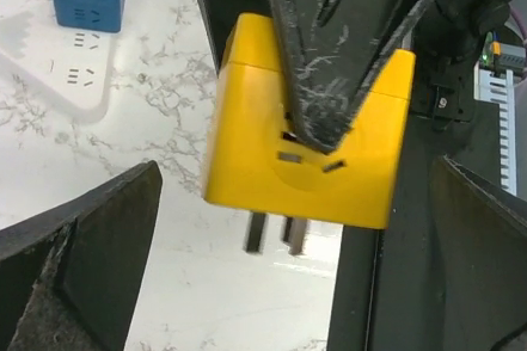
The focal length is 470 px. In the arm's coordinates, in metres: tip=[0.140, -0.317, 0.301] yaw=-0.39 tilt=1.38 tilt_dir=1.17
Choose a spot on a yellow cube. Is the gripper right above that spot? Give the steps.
Yellow cube: at (259, 171)
Going straight down, the gripper lands at: (294, 172)
Offset right in the image ≈ -0.010 m
Offset up in the image ≈ -0.005 m
Image right, in the arm's axes = (cos(yaw), sin(yaw)) = (cos(-0.39), sin(-0.39)) = (0.925, -0.380)
Image up, in the arm's axes = (-sin(yaw), cos(yaw)) = (0.380, 0.925)
Move = offset right * image right + offset up * image up = -0.010 * (0.925, -0.380) + (-0.005) * (0.380, 0.925) = (-0.011, -0.001) m
Goal = tip + move = (0.140, -0.317) + (-0.011, -0.001) = (0.129, -0.318) m
Distance to move = sqrt((-0.011)^2 + (-0.001)^2) = 0.011 m
Lined up (within 0.02 m)? 0.011 < 0.02, so yes
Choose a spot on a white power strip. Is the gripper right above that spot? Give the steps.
White power strip: at (62, 61)
Going straight down, the gripper lands at: (294, 172)
Offset right in the image ≈ -0.212 m
Offset up in the image ≈ 0.203 m
Image right, in the arm's axes = (cos(yaw), sin(yaw)) = (cos(-0.39), sin(-0.39)) = (0.925, -0.380)
Image up, in the arm's axes = (-sin(yaw), cos(yaw)) = (0.380, 0.925)
Move = offset right * image right + offset up * image up = -0.212 * (0.925, -0.380) + 0.203 * (0.380, 0.925) = (-0.119, 0.268) m
Goal = tip + move = (0.140, -0.317) + (-0.119, 0.268) = (0.021, -0.049) m
Distance to move = sqrt((-0.119)^2 + 0.268^2) = 0.293 m
Lined up (within 0.02 m)? 0.293 >= 0.02, so no
